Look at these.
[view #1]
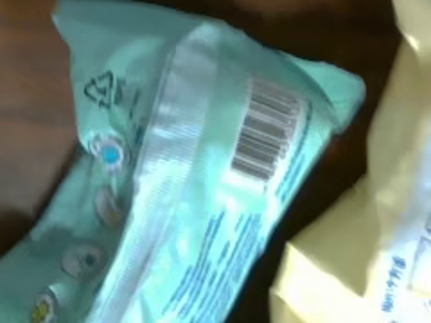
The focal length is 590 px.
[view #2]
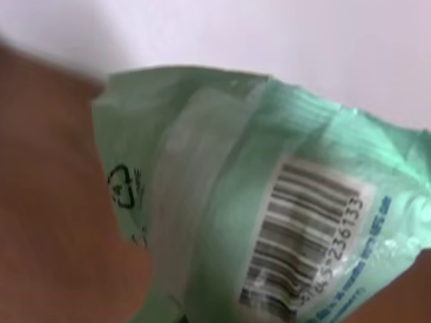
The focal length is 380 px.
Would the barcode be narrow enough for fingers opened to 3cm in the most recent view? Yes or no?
Yes
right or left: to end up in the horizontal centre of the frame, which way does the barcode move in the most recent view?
left
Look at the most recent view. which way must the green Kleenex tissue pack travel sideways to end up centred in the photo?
left
